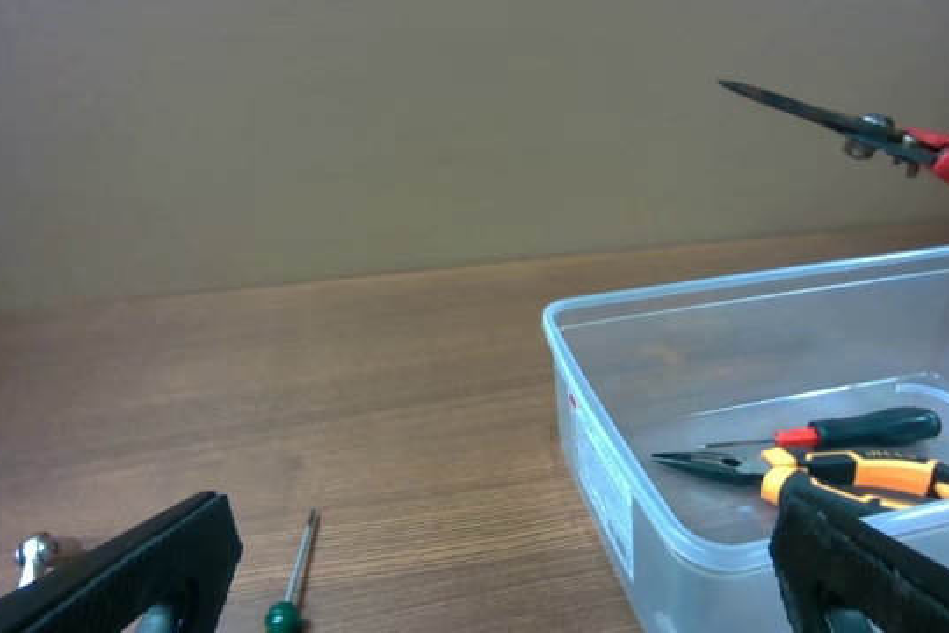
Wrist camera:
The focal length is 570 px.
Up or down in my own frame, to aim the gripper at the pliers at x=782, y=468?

down

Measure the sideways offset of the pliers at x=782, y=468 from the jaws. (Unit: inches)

right: 6

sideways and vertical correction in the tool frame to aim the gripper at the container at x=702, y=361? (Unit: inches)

right: 5 and down: 5

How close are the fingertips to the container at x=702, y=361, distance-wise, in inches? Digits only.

12

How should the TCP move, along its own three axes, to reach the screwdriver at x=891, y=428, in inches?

right: 9, down: 5 and forward: 8

